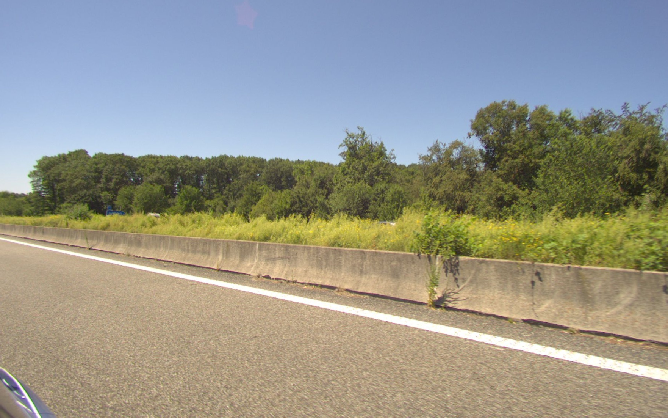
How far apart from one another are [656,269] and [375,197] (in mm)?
45611

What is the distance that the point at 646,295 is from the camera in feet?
14.4

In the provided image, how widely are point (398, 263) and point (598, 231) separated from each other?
2938mm

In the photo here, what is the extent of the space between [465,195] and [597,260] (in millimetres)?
45760

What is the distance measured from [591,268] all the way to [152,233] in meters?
12.8

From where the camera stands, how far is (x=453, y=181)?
166ft

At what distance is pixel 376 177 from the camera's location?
178ft

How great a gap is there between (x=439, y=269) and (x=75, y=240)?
58.6 feet

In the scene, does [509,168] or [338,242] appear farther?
[509,168]

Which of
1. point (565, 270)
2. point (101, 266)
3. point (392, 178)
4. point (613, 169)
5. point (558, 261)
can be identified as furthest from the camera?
point (392, 178)

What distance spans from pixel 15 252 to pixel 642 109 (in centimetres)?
5731

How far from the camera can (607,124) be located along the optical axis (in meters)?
44.1

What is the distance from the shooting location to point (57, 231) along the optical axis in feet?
63.5

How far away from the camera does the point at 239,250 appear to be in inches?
367

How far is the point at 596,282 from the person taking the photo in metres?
4.73

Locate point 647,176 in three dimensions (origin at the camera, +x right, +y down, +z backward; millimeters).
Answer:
(29697, -2941, -36412)

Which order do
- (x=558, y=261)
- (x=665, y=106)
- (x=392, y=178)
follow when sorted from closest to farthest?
(x=558, y=261), (x=665, y=106), (x=392, y=178)

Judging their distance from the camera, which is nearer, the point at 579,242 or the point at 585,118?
the point at 579,242

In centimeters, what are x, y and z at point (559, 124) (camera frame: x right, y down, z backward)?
(2547, -926, -4316)

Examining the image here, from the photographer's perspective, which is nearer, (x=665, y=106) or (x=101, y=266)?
(x=101, y=266)

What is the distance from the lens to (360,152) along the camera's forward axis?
194 feet

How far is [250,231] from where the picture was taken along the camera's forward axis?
36.0 feet

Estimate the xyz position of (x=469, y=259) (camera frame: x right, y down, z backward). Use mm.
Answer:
(2040, 739, -5729)
